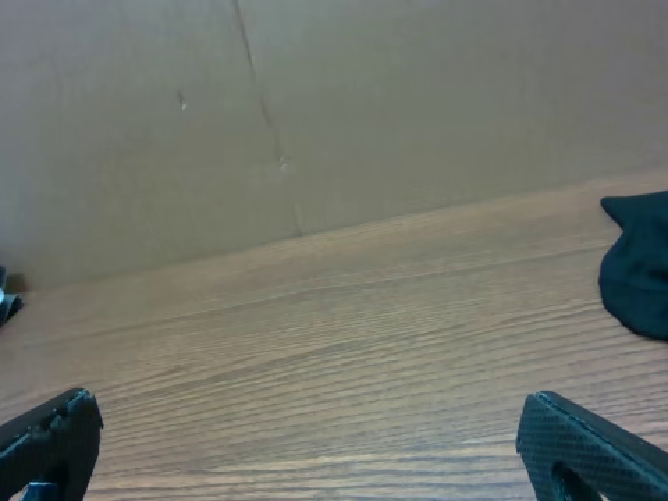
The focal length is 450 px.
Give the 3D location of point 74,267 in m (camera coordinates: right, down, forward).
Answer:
(-0.402, 0.027, 0.675)

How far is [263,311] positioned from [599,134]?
0.465m

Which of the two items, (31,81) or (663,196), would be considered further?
(31,81)

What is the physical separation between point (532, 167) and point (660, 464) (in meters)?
0.588

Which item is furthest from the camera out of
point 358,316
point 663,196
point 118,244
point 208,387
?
point 118,244

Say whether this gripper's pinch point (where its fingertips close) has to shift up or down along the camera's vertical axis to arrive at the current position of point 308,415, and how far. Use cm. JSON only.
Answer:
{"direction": "down", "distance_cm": 9.1}

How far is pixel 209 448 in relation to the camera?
33.5 cm

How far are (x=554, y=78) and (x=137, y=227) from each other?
1.909ft

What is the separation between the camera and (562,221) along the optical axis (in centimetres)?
51.6

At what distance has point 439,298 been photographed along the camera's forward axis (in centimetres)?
44.2

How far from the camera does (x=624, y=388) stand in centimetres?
30.5

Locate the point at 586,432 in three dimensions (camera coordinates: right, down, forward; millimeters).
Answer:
(41, 30, 76)

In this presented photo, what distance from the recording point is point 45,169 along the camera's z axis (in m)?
0.602

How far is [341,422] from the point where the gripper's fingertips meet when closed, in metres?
0.254

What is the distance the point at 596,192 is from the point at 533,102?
0.133 m

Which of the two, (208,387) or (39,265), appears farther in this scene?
(39,265)

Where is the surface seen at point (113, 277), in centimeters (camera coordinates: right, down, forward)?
(-34.3, 4.2, 68.2)

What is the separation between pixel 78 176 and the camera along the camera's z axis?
0.606 meters

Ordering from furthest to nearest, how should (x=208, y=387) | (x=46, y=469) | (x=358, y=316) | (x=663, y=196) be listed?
(x=663, y=196) > (x=358, y=316) > (x=208, y=387) > (x=46, y=469)

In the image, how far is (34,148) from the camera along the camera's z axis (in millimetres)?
588

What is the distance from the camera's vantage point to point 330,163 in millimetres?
598

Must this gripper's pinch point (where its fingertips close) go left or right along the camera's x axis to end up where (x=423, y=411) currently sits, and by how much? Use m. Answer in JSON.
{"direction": "right", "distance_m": 0.069}

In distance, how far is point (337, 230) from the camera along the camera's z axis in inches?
25.22

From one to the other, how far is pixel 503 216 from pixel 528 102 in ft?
0.464

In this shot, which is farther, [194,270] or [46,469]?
[194,270]

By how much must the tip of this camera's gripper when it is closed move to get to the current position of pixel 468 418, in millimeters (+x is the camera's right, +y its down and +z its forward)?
(96, 79, 216)

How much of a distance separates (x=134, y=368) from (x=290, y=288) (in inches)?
7.34
